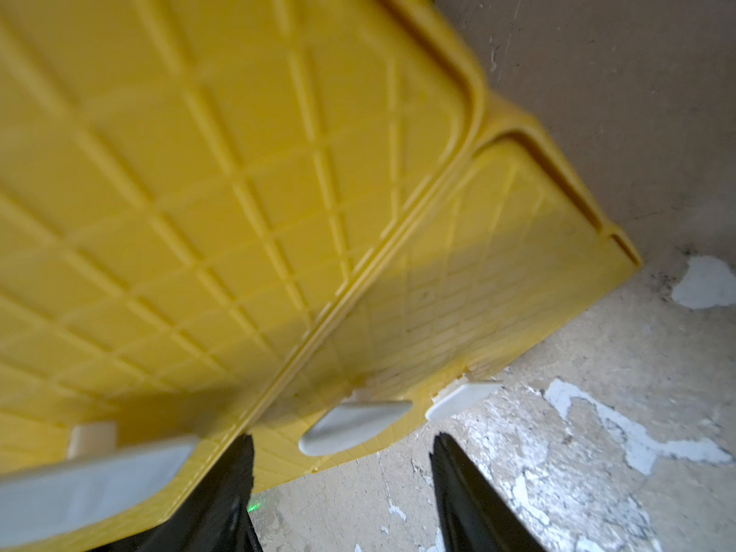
* **the point at [680, 520] minus the drawer at [187, 191] depth (millimeters):** 100
* **Euclidean distance the drawer at [187, 191] to the point at [256, 465] (millimeters):** 118
* **the point at [480, 498] z-depth (millimeters):** 71
* **measured depth of the point at [641, 237] (millimeters):** 155
* **distance from camera to the point at [666, 312] (millimeters):** 146
* **direct distance the point at [666, 312]–the point at [667, 410] (millimeters):** 38
